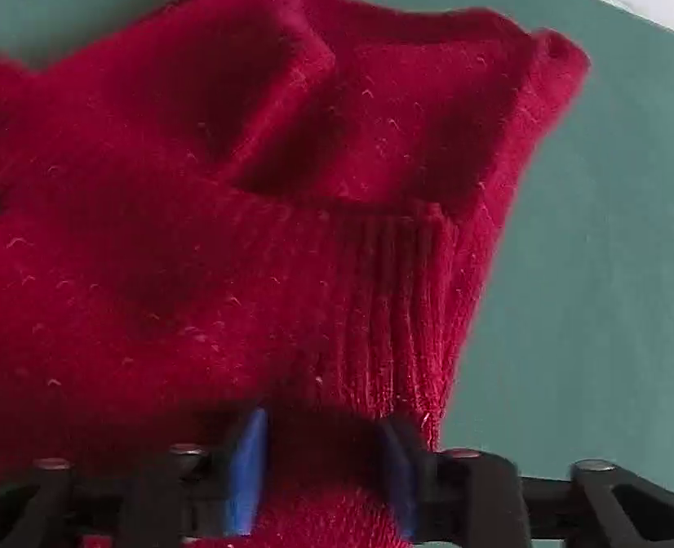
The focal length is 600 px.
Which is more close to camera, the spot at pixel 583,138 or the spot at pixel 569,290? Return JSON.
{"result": "spot at pixel 569,290"}
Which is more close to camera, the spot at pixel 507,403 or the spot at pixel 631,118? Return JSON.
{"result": "spot at pixel 507,403"}
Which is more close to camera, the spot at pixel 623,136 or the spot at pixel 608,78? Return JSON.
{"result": "spot at pixel 623,136"}
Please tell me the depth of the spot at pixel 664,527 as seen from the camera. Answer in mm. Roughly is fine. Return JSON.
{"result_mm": 71}
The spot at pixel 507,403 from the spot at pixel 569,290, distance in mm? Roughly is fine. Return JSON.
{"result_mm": 84}
